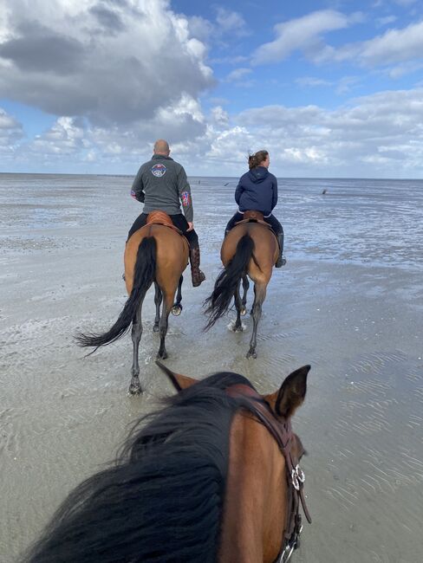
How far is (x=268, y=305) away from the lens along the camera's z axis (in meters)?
7.53

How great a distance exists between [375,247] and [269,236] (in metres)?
8.61

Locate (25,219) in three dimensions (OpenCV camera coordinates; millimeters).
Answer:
(-8476, -2825, 17938)

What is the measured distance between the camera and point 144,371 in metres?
4.94

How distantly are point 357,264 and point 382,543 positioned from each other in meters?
8.98

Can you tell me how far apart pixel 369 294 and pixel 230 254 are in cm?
367

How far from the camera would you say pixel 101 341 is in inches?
181

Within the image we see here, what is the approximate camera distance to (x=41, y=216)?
19.5m

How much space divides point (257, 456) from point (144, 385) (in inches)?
140

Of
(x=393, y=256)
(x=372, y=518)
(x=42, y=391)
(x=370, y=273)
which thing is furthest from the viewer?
(x=393, y=256)

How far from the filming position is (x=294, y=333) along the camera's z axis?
619 centimetres

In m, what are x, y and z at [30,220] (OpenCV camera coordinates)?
(-8.13, -2.75, 17.70)

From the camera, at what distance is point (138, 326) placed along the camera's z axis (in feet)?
15.9

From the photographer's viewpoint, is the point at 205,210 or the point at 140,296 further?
the point at 205,210

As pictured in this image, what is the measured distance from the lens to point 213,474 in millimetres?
1034

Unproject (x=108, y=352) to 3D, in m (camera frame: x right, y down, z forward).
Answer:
(-1.38, 0.96, 5.29)

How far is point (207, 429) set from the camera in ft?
3.81

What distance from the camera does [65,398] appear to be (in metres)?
4.14

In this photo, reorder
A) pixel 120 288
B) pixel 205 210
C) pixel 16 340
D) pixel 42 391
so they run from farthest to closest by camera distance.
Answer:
pixel 205 210, pixel 120 288, pixel 16 340, pixel 42 391

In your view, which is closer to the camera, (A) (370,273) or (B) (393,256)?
(A) (370,273)

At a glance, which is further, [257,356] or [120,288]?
[120,288]

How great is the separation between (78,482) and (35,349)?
2.57m

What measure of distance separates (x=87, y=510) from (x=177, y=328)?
17.8 ft
